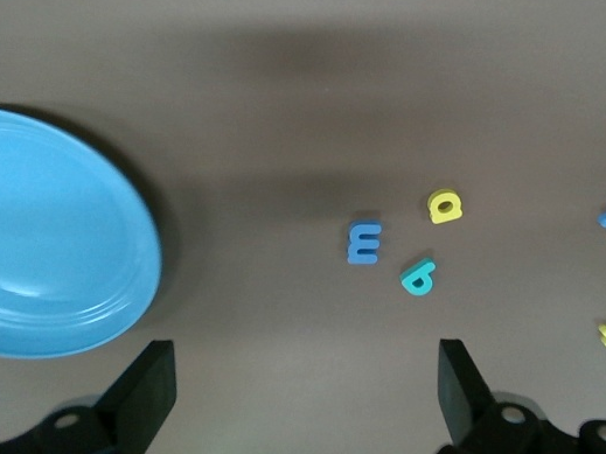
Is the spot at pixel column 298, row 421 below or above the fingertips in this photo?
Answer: The spot at pixel column 298, row 421 appears below the fingertips in the photo.
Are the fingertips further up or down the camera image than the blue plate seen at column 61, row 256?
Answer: In the camera image, the fingertips appear further down.
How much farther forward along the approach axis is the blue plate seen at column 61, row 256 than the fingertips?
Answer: About 16 cm along the axis.
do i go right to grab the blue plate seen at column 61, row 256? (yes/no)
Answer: No
